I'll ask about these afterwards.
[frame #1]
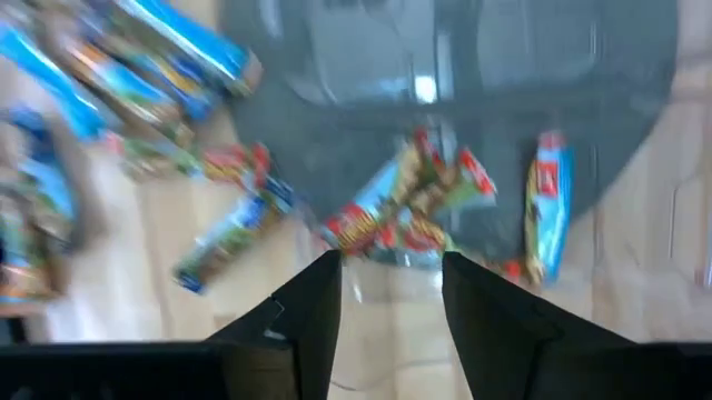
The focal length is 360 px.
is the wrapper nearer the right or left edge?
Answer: right
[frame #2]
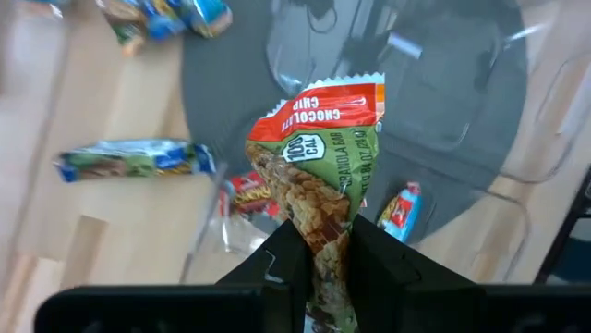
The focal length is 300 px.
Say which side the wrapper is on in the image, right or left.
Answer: left
